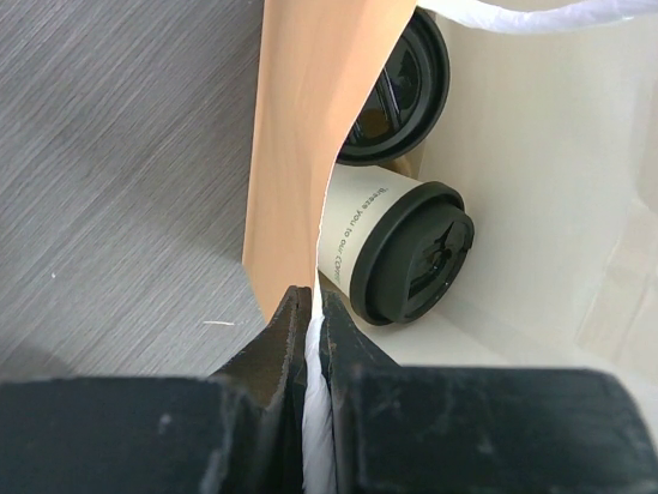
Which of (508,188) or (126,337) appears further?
(126,337)

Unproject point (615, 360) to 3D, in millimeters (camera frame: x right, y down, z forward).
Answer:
(125, 49, 206)

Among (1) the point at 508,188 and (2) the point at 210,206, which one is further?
(2) the point at 210,206

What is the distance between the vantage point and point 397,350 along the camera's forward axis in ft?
0.884

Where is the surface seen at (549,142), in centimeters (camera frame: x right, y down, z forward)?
(11.7, -5.6, 24.9)

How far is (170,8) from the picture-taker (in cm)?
31.7

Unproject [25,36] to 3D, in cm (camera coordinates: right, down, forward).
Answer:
(-19.5, -13.5, 29.5)

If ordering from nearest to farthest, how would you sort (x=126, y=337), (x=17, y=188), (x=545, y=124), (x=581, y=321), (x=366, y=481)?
(x=366, y=481), (x=581, y=321), (x=545, y=124), (x=17, y=188), (x=126, y=337)

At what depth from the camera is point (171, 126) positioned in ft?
1.098

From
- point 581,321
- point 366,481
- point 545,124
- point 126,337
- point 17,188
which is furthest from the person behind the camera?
point 126,337

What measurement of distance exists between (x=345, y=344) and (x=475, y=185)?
221 mm

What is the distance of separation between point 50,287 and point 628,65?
0.379 meters

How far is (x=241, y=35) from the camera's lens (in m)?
0.334

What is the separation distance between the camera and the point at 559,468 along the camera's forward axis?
0.031 metres

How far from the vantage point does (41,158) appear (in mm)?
314

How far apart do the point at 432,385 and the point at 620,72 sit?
247mm

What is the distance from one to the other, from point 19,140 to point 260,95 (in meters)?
0.164

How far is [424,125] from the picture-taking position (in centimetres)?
25.5

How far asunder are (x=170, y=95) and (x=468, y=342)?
0.258m

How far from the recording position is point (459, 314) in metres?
0.280

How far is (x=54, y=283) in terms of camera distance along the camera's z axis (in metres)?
0.336

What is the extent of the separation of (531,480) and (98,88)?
0.353 meters

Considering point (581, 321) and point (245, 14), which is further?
point (245, 14)
